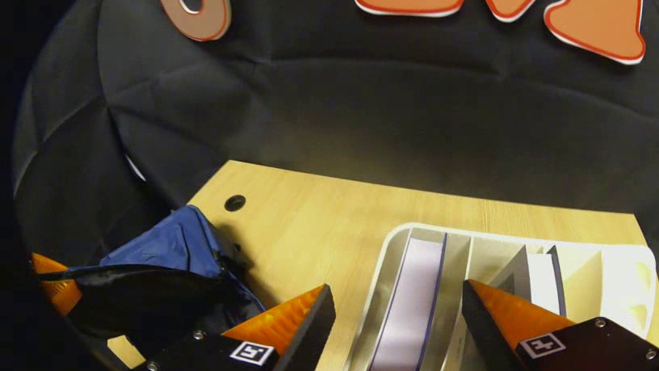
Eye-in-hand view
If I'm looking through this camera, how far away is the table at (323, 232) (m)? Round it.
0.49 metres from the camera.
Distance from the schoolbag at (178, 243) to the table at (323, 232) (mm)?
They're about 279 millimetres apart.
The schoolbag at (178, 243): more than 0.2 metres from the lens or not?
Yes.
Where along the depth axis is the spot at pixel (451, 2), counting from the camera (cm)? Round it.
It's about 20 centimetres away.
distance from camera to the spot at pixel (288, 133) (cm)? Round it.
54 centimetres from the camera.
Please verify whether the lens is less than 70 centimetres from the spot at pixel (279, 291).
Yes.
